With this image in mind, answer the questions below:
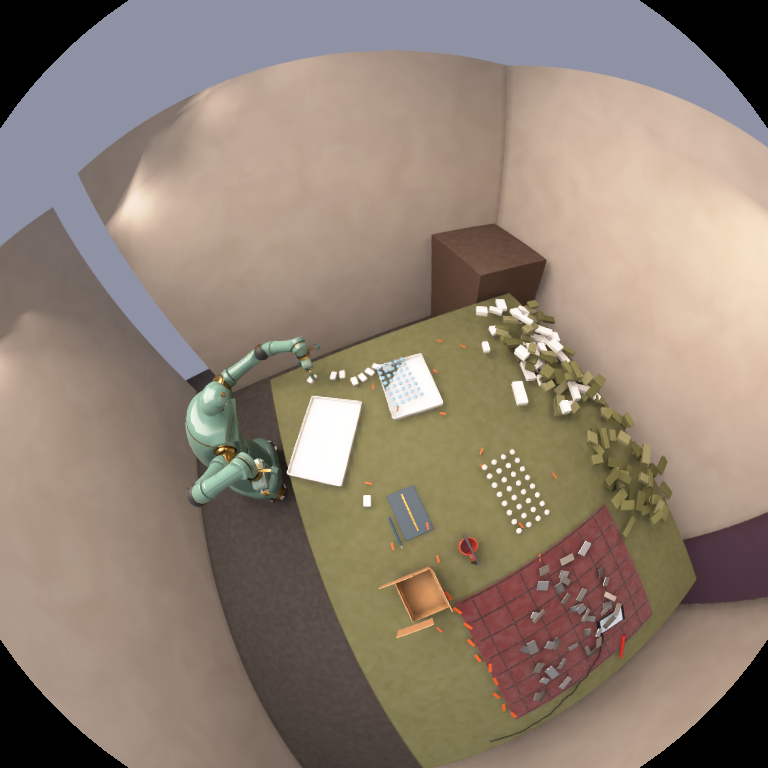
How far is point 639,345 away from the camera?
123.2 centimetres

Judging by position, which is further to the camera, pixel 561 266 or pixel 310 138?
pixel 561 266

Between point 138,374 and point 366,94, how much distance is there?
2.58m

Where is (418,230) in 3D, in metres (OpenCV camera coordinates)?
(0.271, -1.204, 1.942)

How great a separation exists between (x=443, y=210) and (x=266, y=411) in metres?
2.27

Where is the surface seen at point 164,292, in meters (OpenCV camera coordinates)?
(-1.556, -0.649, 1.465)

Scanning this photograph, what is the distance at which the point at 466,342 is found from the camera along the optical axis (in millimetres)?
1579

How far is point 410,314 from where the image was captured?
266.0cm

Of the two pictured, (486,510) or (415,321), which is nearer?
(486,510)

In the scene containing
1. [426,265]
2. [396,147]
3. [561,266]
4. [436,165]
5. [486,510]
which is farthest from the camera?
[426,265]

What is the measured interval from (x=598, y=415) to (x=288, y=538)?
7.103ft

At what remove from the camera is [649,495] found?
0.91 m

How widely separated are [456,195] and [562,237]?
86.9 centimetres

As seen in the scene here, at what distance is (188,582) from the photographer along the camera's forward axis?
1244mm

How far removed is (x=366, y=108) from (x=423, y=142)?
0.47 meters

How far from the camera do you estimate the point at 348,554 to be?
3.352ft

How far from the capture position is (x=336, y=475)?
122.3 cm

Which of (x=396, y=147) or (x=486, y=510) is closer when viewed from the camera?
(x=486, y=510)

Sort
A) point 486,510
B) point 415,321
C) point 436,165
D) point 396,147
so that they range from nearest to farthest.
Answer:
point 486,510, point 396,147, point 436,165, point 415,321

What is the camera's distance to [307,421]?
4.579 ft

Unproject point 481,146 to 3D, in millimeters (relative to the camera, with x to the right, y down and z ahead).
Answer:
(731, -1782, 1456)

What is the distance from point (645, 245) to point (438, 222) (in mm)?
1535

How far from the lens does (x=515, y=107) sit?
1.12 meters
